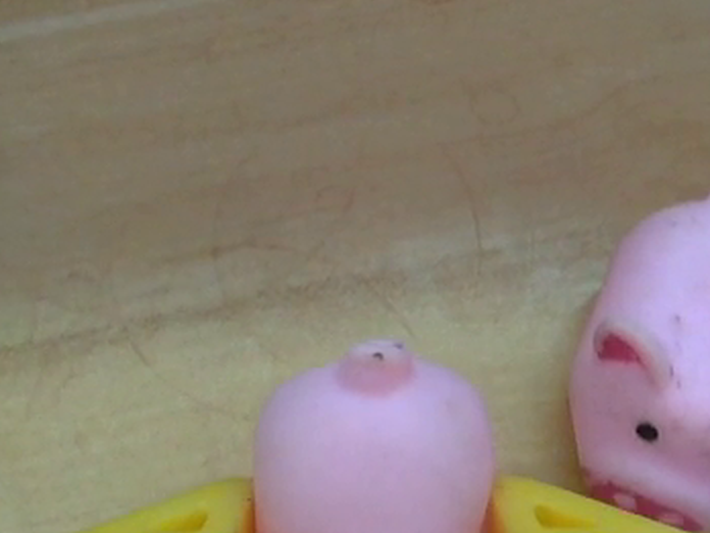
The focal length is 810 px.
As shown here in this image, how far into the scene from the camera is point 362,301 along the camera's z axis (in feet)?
0.448

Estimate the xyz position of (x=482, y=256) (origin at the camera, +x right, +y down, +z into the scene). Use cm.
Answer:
(2.2, -0.2, 14.1)

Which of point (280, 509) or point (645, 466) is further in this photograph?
point (645, 466)

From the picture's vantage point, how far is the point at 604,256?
5.55 inches

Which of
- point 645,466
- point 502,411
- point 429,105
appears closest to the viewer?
point 645,466

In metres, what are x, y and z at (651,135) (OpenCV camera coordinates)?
(0.057, -0.025, 0.152)

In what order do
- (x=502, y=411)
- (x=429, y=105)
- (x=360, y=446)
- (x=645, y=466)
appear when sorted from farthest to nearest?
1. (x=429, y=105)
2. (x=502, y=411)
3. (x=645, y=466)
4. (x=360, y=446)

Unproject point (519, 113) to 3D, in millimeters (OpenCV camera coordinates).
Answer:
(32, -30, 154)

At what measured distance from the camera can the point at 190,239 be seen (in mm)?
141

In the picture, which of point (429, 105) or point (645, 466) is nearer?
point (645, 466)

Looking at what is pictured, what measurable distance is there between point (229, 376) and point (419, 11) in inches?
3.38

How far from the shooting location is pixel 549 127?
0.153 m

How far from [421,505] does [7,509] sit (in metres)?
0.073

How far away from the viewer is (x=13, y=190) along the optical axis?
0.145m

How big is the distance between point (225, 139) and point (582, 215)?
2.65 inches

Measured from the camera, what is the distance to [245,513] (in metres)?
0.084

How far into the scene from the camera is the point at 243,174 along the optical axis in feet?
0.483

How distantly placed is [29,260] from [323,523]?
8.4 centimetres

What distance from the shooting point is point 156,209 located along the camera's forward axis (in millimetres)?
144

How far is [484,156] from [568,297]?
31 mm

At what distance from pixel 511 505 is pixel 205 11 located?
0.398 ft

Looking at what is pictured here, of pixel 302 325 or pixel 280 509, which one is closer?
pixel 280 509

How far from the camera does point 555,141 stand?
15.1cm
